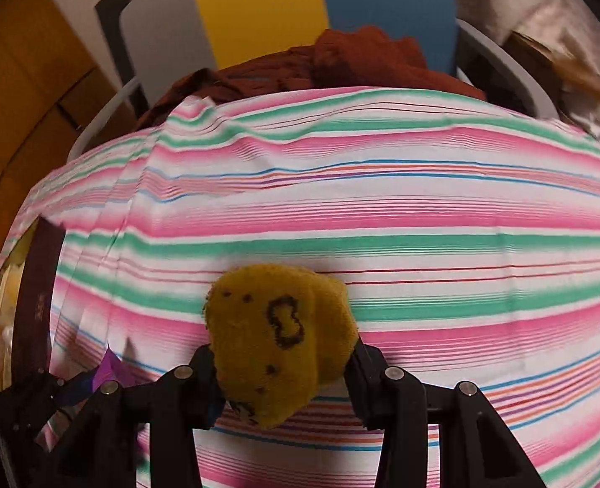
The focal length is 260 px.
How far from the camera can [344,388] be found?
129mm

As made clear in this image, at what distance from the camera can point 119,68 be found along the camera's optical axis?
0.745 metres

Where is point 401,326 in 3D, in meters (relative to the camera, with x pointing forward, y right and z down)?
(0.139, 0.061, 0.048)

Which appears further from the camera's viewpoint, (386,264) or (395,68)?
(395,68)

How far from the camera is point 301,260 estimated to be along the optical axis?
0.567ft

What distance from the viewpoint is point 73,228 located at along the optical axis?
267 mm

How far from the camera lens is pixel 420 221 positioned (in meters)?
0.168

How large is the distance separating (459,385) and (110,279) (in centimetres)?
27.0

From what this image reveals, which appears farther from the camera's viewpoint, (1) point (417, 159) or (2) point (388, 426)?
(1) point (417, 159)

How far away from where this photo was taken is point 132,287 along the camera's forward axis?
18.2cm

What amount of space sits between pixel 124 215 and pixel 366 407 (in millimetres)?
287

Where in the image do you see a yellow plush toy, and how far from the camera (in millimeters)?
(280, 339), 71 millimeters

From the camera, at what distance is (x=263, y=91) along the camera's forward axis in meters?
0.510

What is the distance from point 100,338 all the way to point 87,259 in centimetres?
10.8

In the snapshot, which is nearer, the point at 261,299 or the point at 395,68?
the point at 261,299

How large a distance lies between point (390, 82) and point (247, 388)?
314 mm

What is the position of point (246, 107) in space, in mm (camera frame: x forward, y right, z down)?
(275, -62, -166)

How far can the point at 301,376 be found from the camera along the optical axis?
2.69 inches
